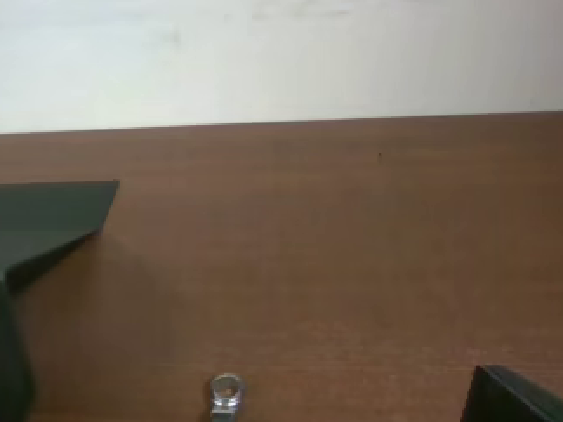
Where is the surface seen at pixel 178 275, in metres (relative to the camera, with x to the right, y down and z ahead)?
(-0.078, 0.048, 0.415)

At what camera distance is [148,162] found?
0.561m

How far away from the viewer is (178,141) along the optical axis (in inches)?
23.63

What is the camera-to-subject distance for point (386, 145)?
0.592 metres

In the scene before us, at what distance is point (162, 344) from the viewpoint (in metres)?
0.359

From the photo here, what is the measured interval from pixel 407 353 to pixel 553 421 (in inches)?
11.39

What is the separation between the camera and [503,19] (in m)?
0.597

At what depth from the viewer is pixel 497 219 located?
1.569 feet

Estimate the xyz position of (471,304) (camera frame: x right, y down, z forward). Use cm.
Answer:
(12.2, 6.1, 39.7)

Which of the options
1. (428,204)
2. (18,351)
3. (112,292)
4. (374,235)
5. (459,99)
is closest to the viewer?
(18,351)

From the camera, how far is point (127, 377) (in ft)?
1.107

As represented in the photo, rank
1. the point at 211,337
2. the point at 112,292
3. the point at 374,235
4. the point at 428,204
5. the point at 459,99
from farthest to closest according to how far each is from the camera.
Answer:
the point at 459,99
the point at 428,204
the point at 374,235
the point at 112,292
the point at 211,337

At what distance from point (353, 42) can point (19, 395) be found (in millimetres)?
467

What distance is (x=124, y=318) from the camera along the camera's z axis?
0.376 m

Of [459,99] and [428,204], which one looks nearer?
[428,204]

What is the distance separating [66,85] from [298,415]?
1.483 feet

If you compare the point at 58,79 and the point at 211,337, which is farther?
the point at 58,79

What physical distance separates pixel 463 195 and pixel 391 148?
0.099 m

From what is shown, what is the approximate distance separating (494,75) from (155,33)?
0.360 metres

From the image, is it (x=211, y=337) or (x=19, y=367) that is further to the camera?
(x=211, y=337)

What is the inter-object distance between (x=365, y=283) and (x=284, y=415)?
0.125 meters

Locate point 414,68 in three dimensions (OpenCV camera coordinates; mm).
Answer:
(138, -152, 619)

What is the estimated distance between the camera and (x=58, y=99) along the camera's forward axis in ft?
1.998
